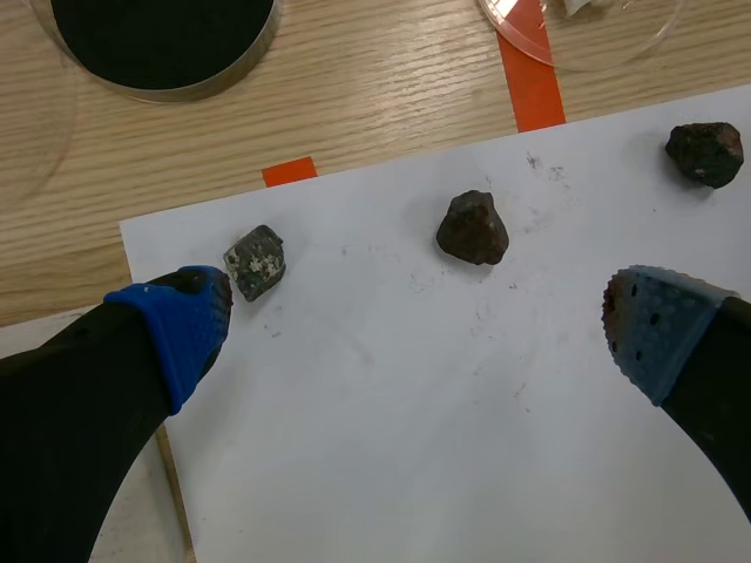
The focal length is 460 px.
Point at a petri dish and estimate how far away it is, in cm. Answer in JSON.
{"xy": [601, 38], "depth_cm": 18.5}
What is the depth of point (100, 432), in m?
0.072
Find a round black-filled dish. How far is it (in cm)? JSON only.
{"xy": [139, 43], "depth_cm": 17.0}
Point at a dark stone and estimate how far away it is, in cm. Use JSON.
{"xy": [705, 151], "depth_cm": 17.0}
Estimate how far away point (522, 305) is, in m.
0.182
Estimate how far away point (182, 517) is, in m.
0.175
